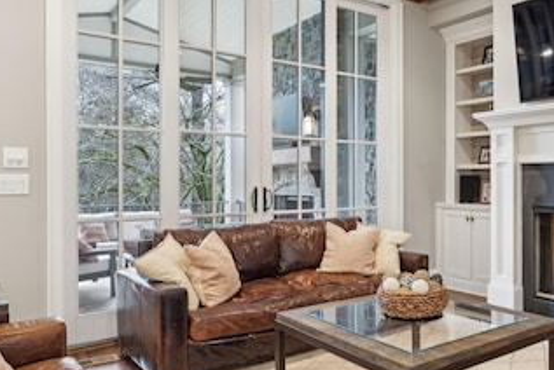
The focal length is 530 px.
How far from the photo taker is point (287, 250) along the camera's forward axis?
376 cm

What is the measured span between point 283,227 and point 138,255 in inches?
38.3

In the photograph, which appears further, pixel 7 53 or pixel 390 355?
pixel 7 53

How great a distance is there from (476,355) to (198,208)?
2.57 meters

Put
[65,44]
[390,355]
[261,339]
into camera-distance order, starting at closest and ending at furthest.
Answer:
1. [390,355]
2. [261,339]
3. [65,44]

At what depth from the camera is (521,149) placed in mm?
3919

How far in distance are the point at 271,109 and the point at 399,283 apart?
228 cm

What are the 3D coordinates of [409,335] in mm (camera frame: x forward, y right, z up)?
(2103, 548, -618)

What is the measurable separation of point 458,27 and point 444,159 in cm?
133

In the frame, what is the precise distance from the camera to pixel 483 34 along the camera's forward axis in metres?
4.74

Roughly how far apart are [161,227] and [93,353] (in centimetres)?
89

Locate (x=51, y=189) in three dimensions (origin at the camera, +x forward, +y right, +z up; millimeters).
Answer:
(3503, -1327, -22)

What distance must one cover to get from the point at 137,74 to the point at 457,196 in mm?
3146

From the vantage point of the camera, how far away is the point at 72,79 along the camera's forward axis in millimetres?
3595

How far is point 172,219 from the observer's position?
394cm

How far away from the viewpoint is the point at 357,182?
485cm

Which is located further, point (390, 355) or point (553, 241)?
point (553, 241)

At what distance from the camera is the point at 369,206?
4.91 meters

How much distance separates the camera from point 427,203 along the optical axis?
5064mm

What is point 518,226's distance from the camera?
3.92m

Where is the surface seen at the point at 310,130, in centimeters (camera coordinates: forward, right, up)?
(455, 31, 48)

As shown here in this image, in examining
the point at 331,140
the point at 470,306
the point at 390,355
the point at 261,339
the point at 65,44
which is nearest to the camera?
the point at 390,355
